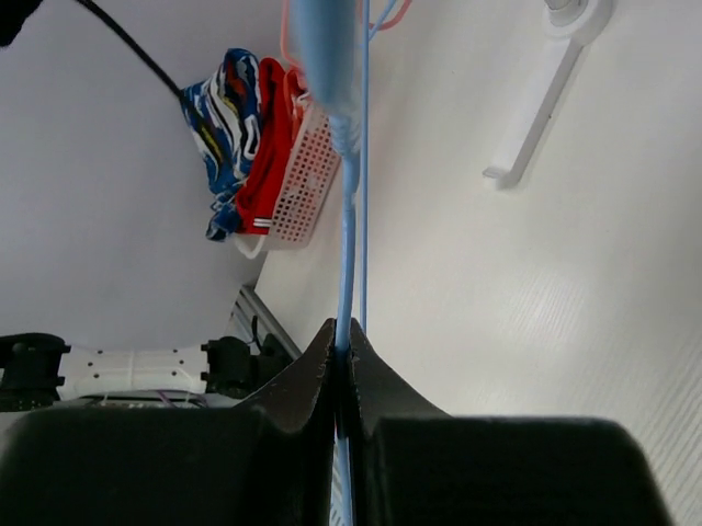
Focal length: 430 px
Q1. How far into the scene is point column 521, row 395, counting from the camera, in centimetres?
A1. 40.2 centimetres

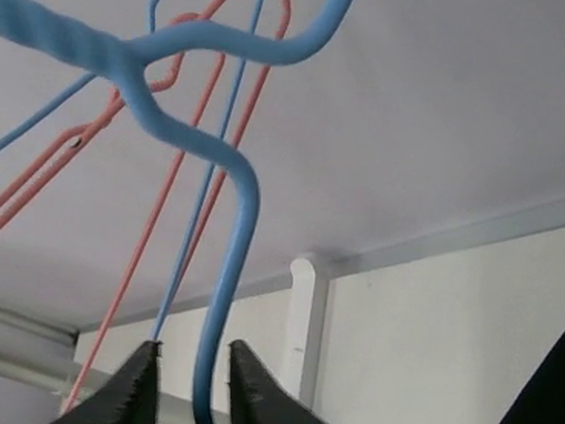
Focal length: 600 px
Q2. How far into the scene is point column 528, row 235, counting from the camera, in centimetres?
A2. 47.6 centimetres

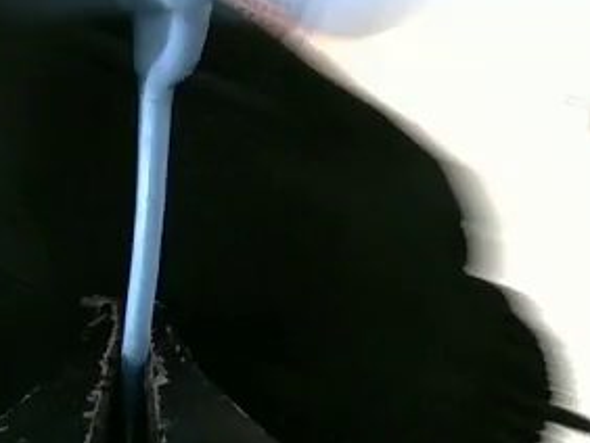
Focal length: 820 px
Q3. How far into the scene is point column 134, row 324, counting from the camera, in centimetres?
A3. 12.5 centimetres

